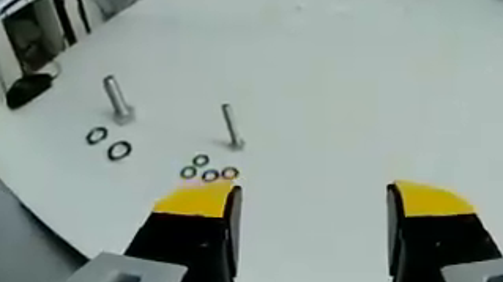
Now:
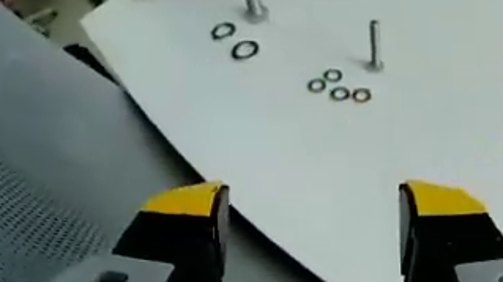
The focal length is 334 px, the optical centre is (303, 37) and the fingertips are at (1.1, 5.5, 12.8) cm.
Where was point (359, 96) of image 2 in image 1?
[228, 174]
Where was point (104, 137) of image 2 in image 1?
[12, 247]
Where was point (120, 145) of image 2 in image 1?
[25, 254]
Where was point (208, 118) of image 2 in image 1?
[99, 219]
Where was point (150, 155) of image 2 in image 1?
[56, 262]
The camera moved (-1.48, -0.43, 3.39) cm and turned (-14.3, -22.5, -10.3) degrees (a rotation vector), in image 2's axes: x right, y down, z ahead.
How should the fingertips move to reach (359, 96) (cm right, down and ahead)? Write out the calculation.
Match in image 1: (228, 174)
Lens distortion: too large to triangulate
Depth ≈ 32.1 cm
Right of the camera = (x − centre x) × depth ÷ focal length = (359 − 303) × 32.1 ÷ 334 = 5.4 cm
Down from the camera = (y − centre y) × depth ÷ focal length = (96 − 37) × 32.1 ÷ 334 = 5.7 cm
From the fingertips = (right, down, depth) − fingertips = (5.4, 5.7, 32.1) − (1.1, 5.5, 12.8) = (4.3, 0.2, 19.3) cm
Would the fingertips close on that exact spot? no
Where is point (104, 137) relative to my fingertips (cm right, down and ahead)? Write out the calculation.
Match in image 1: (12, 247)
Lens distortion: too large to triangulate
Depth ≈ 28.4 cm
Right of the camera ≈ -20.2 cm
Down from the camera ≈ 10.2 cm
From the fingertips = (right, down, depth) − fingertips = (-20.2, 10.2, 28.4) − (1.1, 5.5, 12.8) = (-21.3, 4.7, 15.6) cm
Would the fingertips close on that exact spot? no
